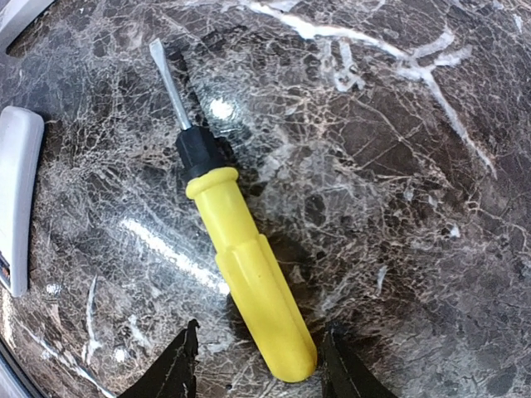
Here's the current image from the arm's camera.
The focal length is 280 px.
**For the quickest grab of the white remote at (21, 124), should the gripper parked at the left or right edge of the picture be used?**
Left.

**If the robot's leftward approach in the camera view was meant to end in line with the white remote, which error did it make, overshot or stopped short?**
Stopped short.

